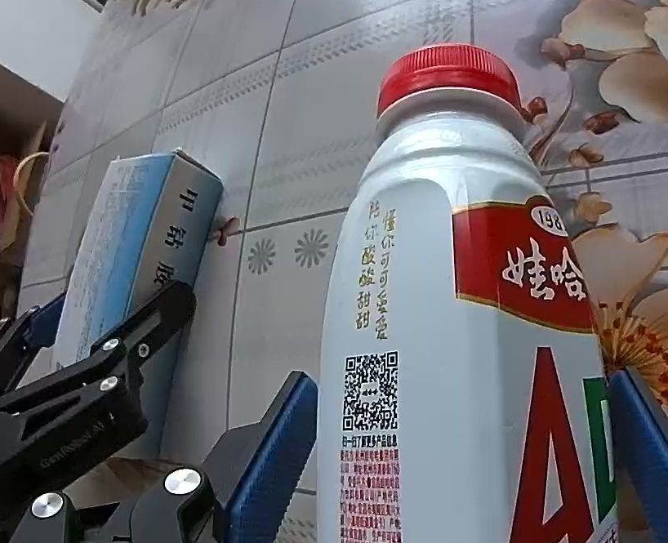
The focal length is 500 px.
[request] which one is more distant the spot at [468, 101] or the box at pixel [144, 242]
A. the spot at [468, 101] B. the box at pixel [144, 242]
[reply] B.
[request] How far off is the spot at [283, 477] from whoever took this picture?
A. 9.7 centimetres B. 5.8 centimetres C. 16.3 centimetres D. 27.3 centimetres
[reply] A.
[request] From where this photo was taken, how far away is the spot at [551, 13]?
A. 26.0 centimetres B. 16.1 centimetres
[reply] B.
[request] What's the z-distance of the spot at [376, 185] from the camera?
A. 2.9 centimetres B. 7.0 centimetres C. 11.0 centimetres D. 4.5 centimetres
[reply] C.
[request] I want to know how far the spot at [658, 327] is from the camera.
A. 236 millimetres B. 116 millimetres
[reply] B.
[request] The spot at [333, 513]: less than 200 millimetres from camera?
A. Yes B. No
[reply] A.
